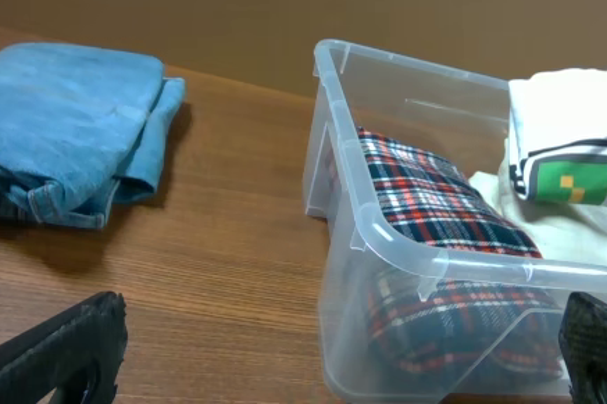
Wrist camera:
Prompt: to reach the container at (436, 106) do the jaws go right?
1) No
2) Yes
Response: 2)

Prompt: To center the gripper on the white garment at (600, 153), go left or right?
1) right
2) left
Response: 1)

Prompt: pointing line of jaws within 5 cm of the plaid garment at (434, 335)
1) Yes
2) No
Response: 2)

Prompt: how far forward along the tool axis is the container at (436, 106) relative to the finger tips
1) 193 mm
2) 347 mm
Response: 2)

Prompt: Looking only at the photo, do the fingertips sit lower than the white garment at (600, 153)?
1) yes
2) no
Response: 1)

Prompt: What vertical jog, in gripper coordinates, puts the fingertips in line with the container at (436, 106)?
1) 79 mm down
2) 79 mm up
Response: 1)

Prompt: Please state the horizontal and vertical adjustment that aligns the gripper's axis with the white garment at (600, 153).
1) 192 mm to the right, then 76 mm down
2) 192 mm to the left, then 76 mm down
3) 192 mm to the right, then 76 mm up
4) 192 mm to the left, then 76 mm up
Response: 1)

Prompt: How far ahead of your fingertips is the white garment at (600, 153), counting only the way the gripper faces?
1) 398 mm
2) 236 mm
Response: 2)

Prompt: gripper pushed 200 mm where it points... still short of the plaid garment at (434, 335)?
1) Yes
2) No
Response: 2)

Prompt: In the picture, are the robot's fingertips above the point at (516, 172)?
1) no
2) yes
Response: 1)

